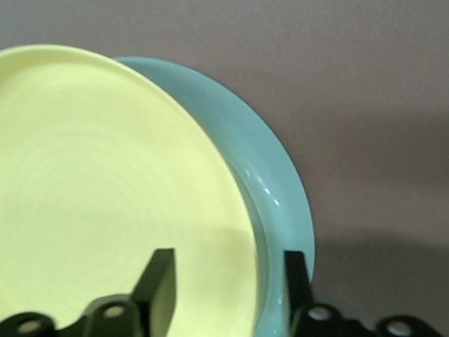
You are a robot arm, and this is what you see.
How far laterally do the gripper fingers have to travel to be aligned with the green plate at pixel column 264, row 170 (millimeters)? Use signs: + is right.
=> +12
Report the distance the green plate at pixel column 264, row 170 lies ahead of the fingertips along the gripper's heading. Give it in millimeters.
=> 26
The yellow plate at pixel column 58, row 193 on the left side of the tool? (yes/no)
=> yes
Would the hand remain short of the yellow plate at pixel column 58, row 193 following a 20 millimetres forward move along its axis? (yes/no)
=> yes
